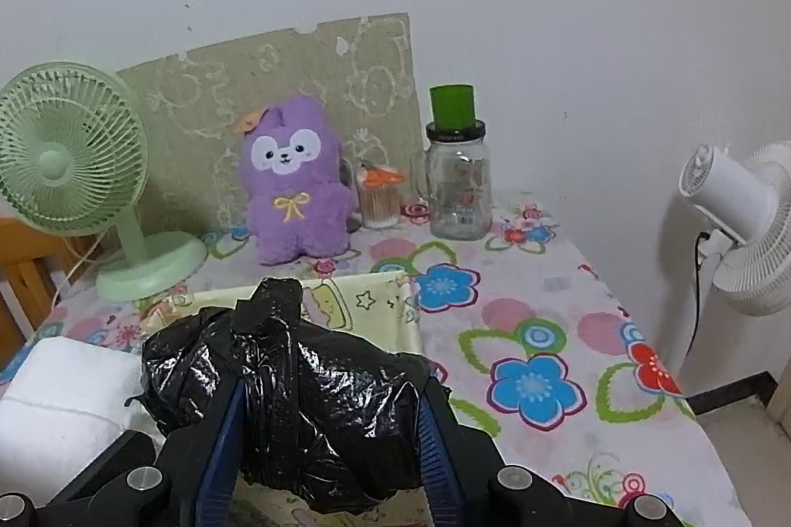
Seen from the reverse side of a transparent slide of this photo, which side of the green desk fan at <65, 141> is the purple plush toy at <300, 206> on: left or right?
left
If a reach ended at the purple plush toy at <300, 206> instead of the green desk fan at <65, 141>, which way must the arm go to fix it, right or left?
left
